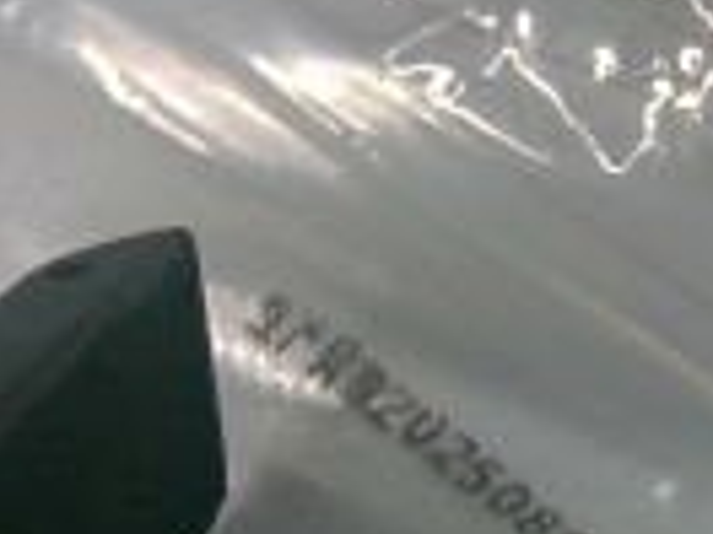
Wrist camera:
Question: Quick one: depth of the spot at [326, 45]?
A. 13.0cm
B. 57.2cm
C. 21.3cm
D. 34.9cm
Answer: A.

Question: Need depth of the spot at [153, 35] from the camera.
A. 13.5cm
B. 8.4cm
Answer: A.

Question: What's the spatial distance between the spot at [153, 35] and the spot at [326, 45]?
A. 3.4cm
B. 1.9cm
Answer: B.

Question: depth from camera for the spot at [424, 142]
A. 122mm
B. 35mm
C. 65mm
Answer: A.

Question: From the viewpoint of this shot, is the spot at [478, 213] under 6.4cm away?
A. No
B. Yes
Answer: A.

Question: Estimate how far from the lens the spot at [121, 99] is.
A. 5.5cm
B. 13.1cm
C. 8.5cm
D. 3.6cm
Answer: B.

